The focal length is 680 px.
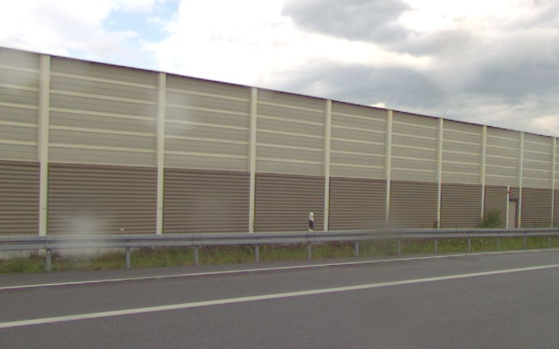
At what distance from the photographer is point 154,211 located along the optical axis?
21.7m

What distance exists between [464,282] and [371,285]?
6.89 feet

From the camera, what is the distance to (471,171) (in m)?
34.9

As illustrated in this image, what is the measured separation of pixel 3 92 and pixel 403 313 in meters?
13.7

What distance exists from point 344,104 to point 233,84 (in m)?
5.93

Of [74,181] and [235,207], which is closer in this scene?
[74,181]

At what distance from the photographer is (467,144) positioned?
34.7 m

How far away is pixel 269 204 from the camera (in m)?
25.1

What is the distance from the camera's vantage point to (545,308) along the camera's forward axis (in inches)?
397

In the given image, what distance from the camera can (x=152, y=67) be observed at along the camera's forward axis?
71.2 feet

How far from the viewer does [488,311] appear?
970 centimetres

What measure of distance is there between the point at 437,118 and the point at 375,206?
6218 mm

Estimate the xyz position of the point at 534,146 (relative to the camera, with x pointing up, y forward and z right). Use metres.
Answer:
(1.50, 39.49, 14.44)

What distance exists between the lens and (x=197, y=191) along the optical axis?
898 inches

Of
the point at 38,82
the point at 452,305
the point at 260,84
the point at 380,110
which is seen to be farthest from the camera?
the point at 380,110

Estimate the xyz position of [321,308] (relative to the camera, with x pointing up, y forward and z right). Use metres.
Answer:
(-1.88, 9.79, 0.60)

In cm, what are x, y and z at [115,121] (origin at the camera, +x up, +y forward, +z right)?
(158, 2091, -511)

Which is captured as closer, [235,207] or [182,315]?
[182,315]

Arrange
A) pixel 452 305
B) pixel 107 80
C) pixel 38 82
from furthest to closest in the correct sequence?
pixel 107 80
pixel 38 82
pixel 452 305

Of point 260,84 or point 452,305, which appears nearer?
point 452,305

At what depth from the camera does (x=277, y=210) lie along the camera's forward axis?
25324mm

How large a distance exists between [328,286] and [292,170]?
1391cm

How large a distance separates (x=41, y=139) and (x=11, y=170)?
129cm
